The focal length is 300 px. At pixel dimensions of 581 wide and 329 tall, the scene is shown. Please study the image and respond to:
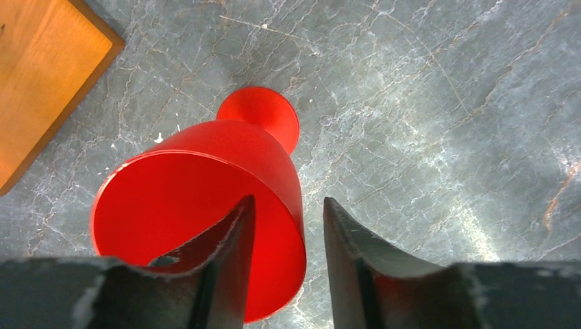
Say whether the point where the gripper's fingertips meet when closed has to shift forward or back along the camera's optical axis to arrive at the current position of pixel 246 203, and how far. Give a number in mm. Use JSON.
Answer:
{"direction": "back", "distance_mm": 20}

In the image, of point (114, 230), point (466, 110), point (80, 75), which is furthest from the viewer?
point (466, 110)

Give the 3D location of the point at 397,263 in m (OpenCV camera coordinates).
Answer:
(0.024, 0.023, 0.069)

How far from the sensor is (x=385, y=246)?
0.085 metres

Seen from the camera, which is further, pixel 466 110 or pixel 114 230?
pixel 466 110

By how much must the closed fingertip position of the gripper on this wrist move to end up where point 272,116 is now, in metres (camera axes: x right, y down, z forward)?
(-0.018, -0.060, 0.106)

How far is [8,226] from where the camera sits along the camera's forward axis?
0.318m

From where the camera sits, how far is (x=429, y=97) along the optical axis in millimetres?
249

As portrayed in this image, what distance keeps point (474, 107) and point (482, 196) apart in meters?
0.090

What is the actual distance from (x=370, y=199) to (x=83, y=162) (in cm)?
28.1

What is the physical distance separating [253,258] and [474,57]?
228 millimetres

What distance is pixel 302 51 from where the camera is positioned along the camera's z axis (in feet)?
0.780

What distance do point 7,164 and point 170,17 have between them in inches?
7.96

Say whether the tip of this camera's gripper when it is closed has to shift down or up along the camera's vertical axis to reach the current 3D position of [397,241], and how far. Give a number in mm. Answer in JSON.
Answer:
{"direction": "down", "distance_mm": 61}

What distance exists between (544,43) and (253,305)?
28.4 centimetres

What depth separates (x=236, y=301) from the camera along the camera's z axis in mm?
88

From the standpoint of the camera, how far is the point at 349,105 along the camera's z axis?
254 mm

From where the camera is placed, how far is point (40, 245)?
0.326 meters

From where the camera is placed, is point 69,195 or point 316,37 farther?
point 69,195

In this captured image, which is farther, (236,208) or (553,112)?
(553,112)

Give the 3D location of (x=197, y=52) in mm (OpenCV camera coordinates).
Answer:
(-80, -92, 241)

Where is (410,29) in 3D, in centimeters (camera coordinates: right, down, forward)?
(8.9, -10.6, 22.9)

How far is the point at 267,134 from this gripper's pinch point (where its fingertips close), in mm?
37

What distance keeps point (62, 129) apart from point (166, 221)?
0.207m

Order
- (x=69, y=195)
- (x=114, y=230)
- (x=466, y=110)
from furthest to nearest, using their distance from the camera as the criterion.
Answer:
(x=69, y=195), (x=466, y=110), (x=114, y=230)

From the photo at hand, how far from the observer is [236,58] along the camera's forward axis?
0.242 m

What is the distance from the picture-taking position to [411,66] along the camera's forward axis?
24.0 centimetres
